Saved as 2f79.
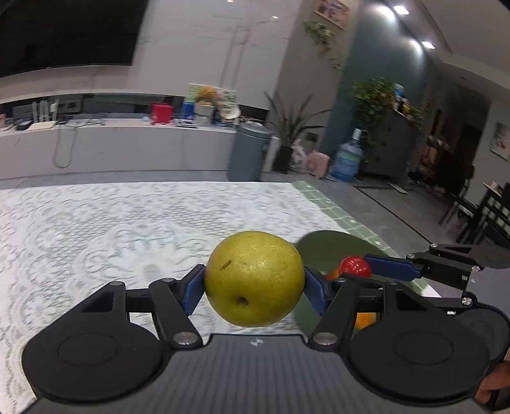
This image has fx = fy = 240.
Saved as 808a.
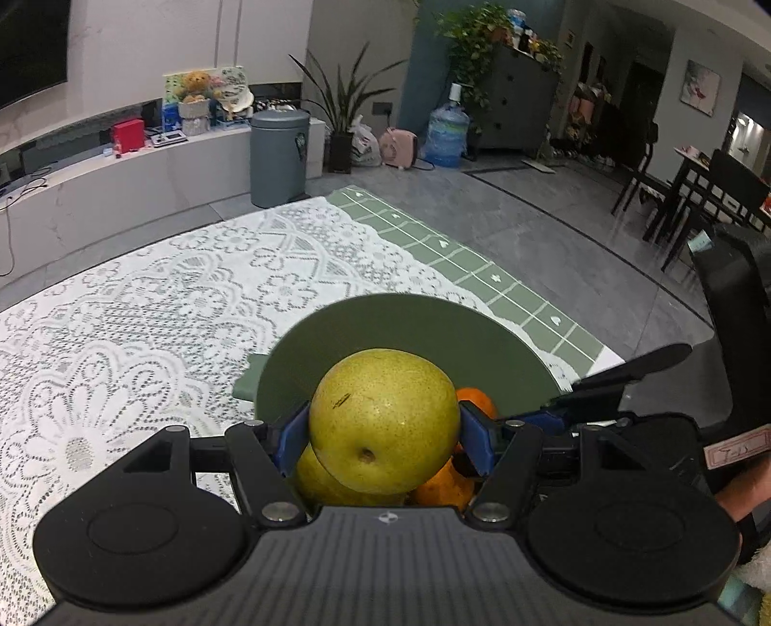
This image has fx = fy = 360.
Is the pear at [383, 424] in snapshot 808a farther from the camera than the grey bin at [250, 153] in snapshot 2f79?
No.
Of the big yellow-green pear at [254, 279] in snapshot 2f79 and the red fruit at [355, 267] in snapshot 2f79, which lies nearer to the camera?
The big yellow-green pear.
